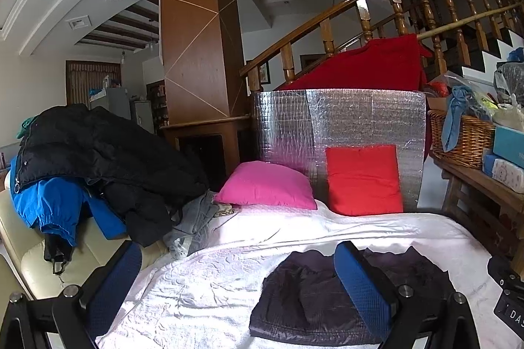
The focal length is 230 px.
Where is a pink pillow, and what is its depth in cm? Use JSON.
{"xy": [256, 182], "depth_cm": 91.6}
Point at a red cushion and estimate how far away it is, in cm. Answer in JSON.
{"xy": [363, 180], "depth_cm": 102.5}
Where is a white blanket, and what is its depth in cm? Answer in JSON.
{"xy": [178, 332], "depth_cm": 45.5}
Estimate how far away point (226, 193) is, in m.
0.93
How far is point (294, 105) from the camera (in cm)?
119.1
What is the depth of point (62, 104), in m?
3.24
